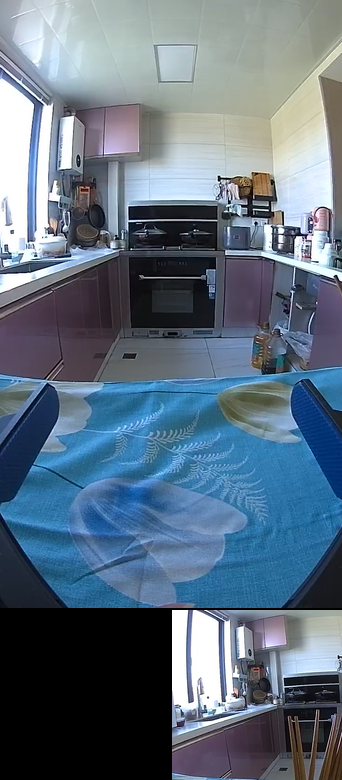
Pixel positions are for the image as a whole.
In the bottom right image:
- Looking at this photo, what's the depth of pixel column 275, row 702?
- Roughly 278cm from the viewpoint.
- camera to pixel column 207, row 659 distance pls
- It's about 231cm away.
- Which has more distance from the camera: pixel column 241, row 619 or pixel column 320, row 767?
- pixel column 241, row 619
- Would you say pixel column 219, row 621 lies more than 400cm from where the camera is? (Y/N)
- N.
